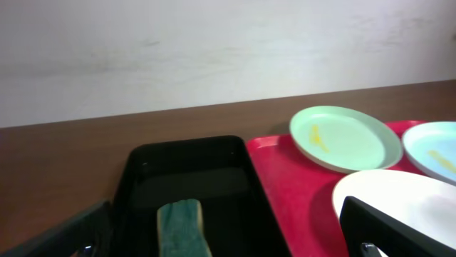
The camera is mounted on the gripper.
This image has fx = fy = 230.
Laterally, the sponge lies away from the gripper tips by 0.05 metres left.
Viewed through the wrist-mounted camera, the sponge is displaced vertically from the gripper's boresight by 0.14 metres down.
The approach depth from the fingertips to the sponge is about 0.11 metres.
